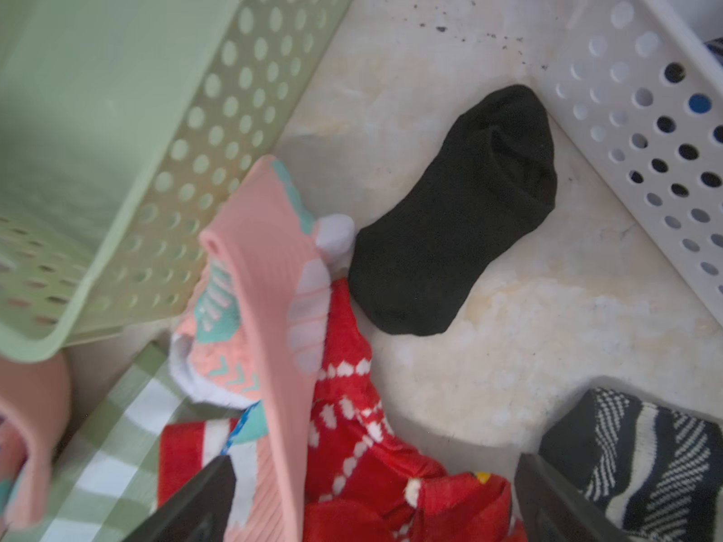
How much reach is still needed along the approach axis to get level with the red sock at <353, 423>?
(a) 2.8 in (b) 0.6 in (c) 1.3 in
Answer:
a
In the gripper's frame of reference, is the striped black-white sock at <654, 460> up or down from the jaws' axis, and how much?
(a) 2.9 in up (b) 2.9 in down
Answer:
b
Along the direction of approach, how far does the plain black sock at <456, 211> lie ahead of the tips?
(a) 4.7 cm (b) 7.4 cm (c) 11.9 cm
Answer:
c
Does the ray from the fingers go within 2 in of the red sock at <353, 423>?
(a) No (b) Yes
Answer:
a
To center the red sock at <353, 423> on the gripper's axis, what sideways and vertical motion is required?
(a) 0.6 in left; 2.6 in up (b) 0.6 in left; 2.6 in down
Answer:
b
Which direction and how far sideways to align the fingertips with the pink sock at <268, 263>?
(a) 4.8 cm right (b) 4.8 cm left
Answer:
b
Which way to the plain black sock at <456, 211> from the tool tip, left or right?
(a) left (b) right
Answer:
b
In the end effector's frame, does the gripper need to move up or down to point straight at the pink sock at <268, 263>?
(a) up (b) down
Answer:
a
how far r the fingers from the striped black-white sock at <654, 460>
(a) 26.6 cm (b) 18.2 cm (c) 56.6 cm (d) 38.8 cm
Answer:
b
